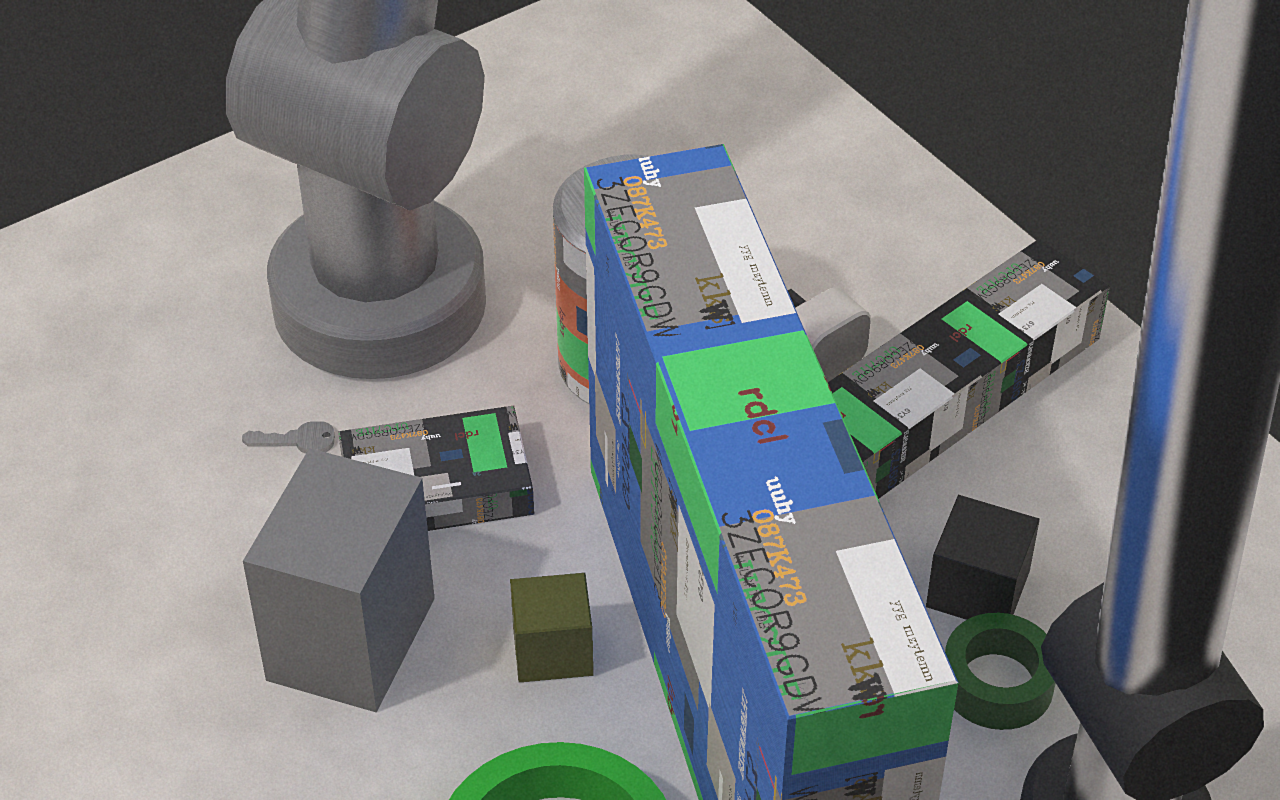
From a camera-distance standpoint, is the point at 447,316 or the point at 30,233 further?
the point at 30,233

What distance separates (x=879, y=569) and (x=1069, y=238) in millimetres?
1750

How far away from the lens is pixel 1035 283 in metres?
1.16

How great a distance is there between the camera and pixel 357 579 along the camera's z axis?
972 millimetres

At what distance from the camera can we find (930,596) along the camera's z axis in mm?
1061

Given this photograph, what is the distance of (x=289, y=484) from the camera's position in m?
1.01

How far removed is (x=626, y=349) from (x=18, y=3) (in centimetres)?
203.9

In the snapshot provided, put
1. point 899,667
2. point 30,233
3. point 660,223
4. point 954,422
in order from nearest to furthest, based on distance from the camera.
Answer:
point 899,667
point 660,223
point 954,422
point 30,233

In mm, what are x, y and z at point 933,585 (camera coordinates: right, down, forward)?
(132, 83, 1054)

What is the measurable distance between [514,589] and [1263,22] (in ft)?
1.61

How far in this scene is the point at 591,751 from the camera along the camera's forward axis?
38.77 inches

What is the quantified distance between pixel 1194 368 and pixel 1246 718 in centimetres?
19.6

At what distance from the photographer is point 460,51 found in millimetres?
1077

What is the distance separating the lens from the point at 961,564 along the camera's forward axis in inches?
40.83

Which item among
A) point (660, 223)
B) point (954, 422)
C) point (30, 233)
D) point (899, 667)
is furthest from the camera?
point (30, 233)

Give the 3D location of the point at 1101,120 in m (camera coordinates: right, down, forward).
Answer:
(0.523, -0.317, 2.662)

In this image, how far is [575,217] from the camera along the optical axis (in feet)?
3.56

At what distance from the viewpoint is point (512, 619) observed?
1.06 meters

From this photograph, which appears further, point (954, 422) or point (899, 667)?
point (954, 422)

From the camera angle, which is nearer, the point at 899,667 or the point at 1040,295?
the point at 899,667

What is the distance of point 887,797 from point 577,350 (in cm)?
35.0

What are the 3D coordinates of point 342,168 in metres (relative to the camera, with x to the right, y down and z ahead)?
(-0.136, -0.106, 1.073)

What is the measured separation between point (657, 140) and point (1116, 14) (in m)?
1.64
